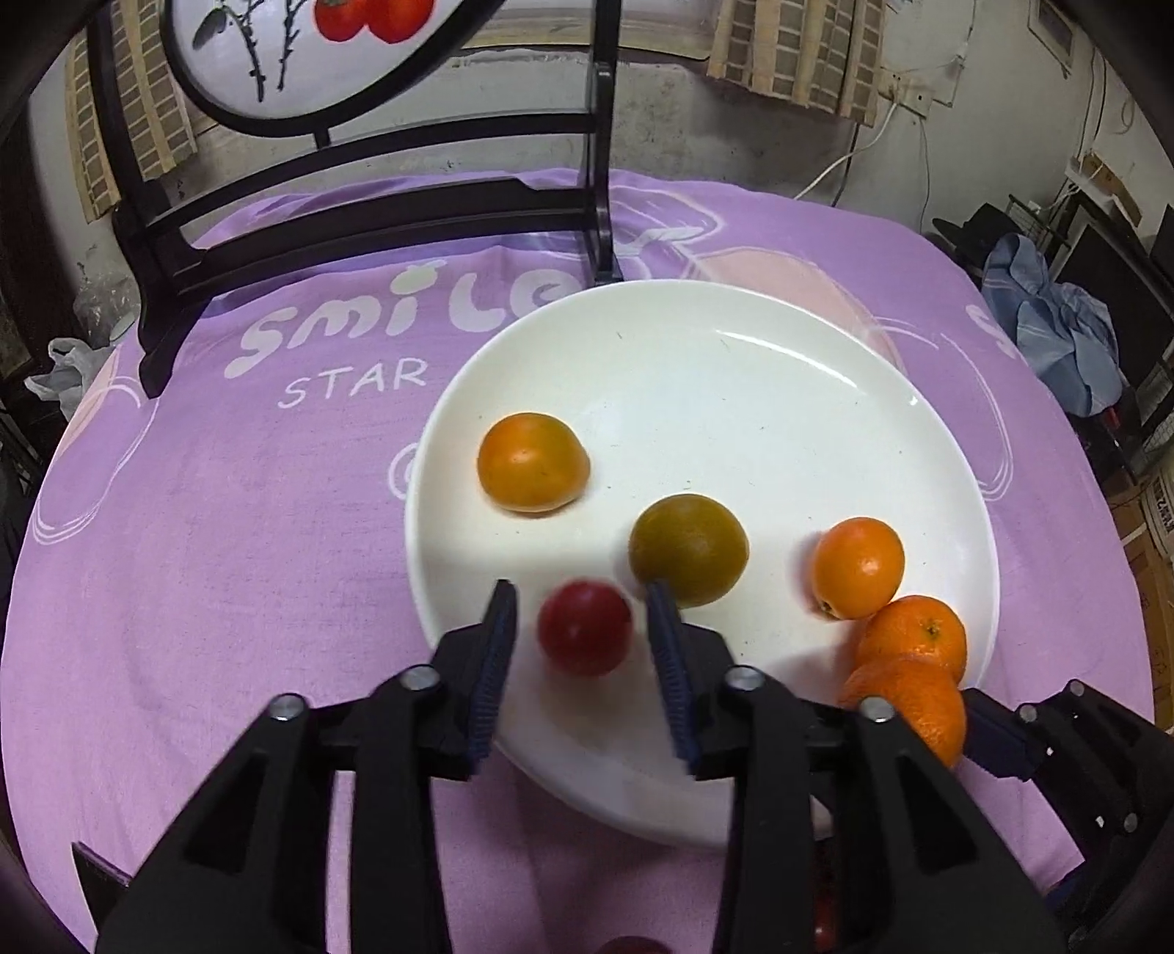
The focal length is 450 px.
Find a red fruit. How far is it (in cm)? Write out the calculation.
Position in the image: (585, 628)
Endpoints: (537, 629), (633, 629)
Span in the image = 633 − 537 = 96 px
Actual span ≈ 2.9 cm
Depth = focal length × actual span / span in the image = 450 × 2.9 / 96 = 13.6 cm
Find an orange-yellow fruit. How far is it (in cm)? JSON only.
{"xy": [532, 461], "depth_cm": 15.3}
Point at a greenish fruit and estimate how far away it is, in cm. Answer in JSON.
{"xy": [688, 548], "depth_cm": 13.5}
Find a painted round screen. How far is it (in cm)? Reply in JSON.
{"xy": [381, 198], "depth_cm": 23.2}
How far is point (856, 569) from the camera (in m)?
0.13
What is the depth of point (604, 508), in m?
0.18
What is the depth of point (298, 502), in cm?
17.5
